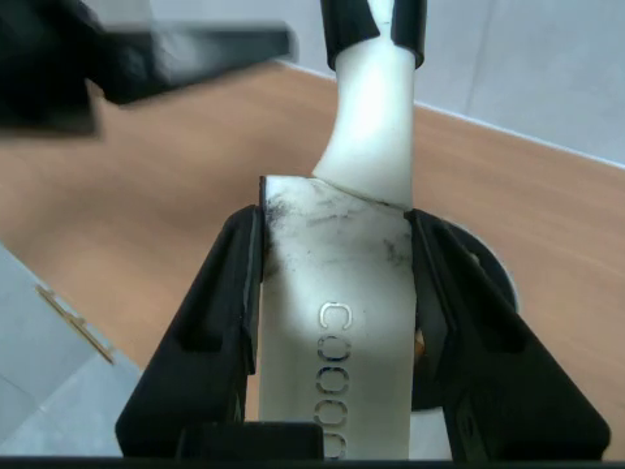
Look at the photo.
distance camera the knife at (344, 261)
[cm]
11.8 cm.

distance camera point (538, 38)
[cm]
58.4 cm.

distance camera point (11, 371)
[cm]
108.2 cm.

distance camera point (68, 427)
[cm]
123.7 cm.

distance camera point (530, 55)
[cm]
60.5 cm.

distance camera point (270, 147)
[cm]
70.4 cm.

